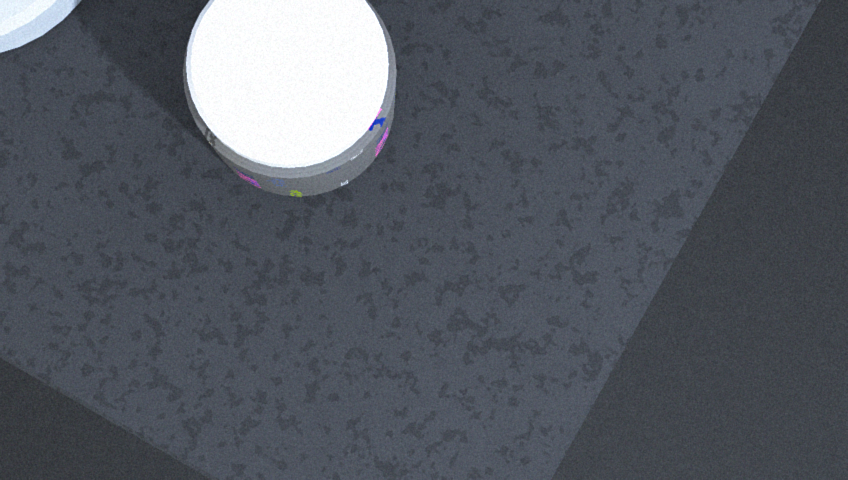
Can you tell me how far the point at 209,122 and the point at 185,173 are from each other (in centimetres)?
9.6

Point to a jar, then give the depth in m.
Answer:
[292, 89], 0.616 m

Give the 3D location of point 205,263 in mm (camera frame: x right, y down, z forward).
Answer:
(-91, 10, 706)

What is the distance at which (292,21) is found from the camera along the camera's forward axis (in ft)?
2.027

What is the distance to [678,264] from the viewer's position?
1367 millimetres

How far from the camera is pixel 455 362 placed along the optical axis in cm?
70.5

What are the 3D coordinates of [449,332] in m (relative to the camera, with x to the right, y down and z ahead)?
(0.011, 0.038, 0.706)

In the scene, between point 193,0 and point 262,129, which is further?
point 193,0

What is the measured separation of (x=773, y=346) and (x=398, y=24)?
73.3 centimetres

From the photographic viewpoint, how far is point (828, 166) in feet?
4.513

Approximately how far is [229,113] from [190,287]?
114 mm

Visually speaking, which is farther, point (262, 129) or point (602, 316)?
point (602, 316)

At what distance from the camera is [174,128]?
0.709 meters

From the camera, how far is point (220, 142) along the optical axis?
63.1cm

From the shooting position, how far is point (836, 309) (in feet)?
4.486

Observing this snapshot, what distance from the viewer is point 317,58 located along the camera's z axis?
617mm

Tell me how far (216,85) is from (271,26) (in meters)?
0.029

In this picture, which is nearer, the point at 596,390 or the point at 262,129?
the point at 262,129
